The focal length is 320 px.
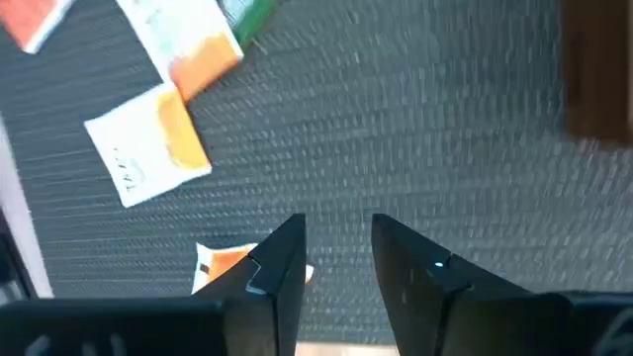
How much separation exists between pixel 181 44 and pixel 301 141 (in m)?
0.098

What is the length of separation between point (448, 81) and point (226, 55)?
12.9 centimetres

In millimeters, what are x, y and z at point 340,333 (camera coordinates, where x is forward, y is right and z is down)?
(217, 18, 107)

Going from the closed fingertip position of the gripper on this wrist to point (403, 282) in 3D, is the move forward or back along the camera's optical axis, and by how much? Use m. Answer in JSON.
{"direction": "back", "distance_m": 0.028}

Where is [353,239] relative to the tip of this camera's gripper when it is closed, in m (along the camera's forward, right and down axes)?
(0.093, 0.014, 0.021)

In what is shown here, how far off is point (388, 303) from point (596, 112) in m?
0.147

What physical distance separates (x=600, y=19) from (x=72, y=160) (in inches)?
13.12

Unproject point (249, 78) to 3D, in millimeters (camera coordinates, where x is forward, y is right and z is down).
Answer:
(200, -40, -61)

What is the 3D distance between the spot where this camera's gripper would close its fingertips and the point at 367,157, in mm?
89

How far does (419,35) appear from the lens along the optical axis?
17.1 cm

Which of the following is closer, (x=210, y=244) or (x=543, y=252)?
(x=543, y=252)

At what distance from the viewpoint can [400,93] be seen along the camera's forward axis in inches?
7.06

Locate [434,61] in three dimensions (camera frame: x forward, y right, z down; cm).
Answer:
(17.2, 6.4, -6.1)

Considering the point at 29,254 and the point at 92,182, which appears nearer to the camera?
the point at 92,182

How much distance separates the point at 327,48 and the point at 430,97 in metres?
0.064

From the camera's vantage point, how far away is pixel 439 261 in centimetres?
7.2

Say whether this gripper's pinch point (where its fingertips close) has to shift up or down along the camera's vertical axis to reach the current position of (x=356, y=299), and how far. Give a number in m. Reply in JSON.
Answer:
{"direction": "down", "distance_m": 0.061}

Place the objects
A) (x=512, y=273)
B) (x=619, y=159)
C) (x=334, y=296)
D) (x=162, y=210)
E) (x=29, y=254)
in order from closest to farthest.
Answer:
(x=619, y=159) → (x=512, y=273) → (x=334, y=296) → (x=162, y=210) → (x=29, y=254)

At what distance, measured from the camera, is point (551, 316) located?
0.039 m

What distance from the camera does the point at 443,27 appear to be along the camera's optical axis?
16.8cm

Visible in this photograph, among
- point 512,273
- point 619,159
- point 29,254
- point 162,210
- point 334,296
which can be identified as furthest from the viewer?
point 29,254

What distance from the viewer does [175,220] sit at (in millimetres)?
235

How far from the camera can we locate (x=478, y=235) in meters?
0.183

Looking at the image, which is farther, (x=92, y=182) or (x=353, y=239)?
(x=92, y=182)

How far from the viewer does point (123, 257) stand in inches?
10.03

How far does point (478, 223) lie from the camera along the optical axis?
0.595ft

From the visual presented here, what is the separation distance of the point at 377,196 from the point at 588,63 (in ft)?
0.385
